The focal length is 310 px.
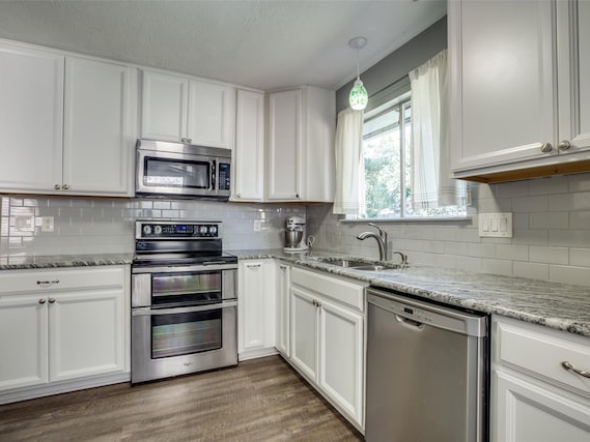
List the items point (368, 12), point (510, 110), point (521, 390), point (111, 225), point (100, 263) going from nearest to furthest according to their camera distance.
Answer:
point (521, 390) < point (510, 110) < point (368, 12) < point (100, 263) < point (111, 225)

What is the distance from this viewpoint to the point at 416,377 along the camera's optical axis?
1240 mm

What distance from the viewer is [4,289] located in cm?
197

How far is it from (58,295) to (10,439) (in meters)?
0.78

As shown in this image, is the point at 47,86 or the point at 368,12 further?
the point at 47,86

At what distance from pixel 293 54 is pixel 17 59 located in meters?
1.93

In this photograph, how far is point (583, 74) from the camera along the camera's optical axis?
1025 mm

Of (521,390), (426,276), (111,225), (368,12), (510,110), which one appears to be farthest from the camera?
(111,225)

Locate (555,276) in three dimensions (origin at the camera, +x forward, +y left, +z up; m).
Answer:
(1.34, -1.14, -0.24)

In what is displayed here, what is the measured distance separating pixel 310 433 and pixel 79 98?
276cm

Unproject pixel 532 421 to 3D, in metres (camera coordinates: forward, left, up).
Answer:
(0.91, -0.70, -0.60)

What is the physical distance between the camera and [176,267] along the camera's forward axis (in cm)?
234

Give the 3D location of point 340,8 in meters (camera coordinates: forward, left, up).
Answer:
(1.80, -0.27, 1.23)

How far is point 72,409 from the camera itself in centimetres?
197

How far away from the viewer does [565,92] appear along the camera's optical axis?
1.06 metres

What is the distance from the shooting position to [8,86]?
7.20 ft

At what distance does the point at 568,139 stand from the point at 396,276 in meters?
0.86

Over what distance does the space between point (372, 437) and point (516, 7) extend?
196 centimetres

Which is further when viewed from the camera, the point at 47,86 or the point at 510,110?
the point at 47,86

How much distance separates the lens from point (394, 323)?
1.35 m

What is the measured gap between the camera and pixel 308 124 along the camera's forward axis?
2.84 meters

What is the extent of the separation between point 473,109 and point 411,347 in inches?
42.3
